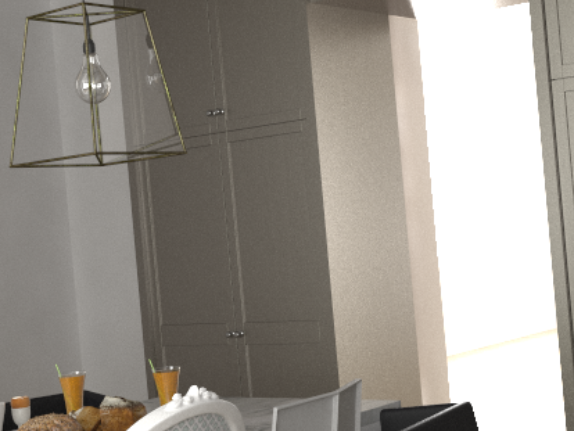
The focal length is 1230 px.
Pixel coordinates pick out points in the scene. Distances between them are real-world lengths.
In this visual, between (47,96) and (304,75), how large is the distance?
209 centimetres

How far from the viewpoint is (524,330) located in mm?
10325

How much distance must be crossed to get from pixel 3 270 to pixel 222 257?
4.93ft

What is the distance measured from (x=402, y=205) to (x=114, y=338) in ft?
6.17

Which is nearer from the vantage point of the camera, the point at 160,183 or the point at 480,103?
the point at 160,183

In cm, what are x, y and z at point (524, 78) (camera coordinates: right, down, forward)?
(206, -119, 1068)

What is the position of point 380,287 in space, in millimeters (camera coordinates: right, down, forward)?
(384, 296, 5032)

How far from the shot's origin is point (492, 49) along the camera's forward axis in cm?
1026

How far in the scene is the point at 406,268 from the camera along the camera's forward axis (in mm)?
5197

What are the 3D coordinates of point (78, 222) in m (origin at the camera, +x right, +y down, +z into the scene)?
(-1.09, 0.04, 6.43)

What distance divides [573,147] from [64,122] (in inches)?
124

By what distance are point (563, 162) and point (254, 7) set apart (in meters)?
1.50

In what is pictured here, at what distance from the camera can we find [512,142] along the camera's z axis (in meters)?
10.4

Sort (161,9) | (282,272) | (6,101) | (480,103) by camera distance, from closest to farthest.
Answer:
(282,272) < (161,9) < (6,101) < (480,103)

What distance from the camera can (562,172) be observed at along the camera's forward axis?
164 inches

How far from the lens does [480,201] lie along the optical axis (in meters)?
10.3

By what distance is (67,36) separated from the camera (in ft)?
21.0

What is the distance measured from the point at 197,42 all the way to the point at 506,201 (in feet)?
18.3

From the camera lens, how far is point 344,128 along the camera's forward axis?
4920 millimetres

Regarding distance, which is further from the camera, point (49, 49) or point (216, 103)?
point (49, 49)

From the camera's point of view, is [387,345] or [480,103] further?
[480,103]

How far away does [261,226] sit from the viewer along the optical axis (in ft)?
16.4

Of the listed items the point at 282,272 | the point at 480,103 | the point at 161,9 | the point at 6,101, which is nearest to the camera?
the point at 282,272
